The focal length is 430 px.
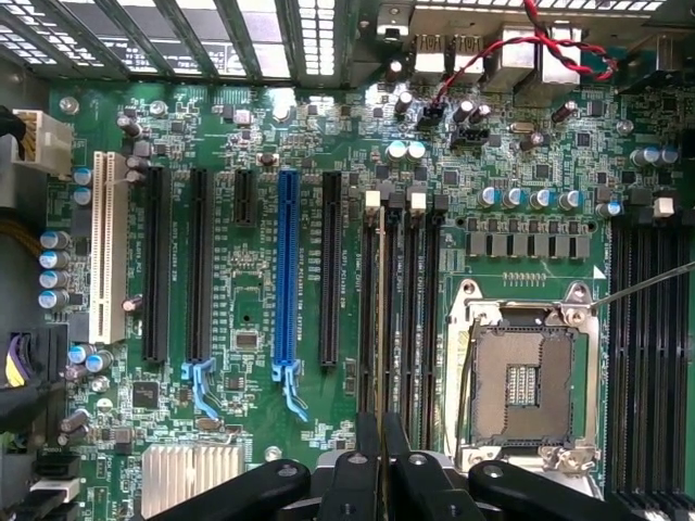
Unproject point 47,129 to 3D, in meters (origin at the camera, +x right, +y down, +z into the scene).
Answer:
(-0.131, -0.059, 0.185)

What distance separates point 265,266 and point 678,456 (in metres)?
0.227

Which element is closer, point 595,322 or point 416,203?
point 416,203

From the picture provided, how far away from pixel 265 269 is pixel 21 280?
11.1cm

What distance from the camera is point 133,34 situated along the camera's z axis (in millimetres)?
166

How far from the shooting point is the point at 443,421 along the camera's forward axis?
210 millimetres

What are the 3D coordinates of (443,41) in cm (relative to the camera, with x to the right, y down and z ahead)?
(4.5, -10.3, 19.5)

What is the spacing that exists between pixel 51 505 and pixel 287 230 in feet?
0.535

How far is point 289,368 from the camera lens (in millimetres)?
197

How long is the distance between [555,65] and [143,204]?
0.197 metres

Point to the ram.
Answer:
[379, 315]

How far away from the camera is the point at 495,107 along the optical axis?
8.38 inches

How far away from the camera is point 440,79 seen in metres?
0.204

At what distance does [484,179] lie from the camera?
21.2 cm

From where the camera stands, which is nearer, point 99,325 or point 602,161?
point 99,325

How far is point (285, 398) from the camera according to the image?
20.8 centimetres

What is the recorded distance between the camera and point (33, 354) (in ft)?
0.590

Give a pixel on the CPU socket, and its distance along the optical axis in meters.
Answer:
(521, 380), 0.211 meters
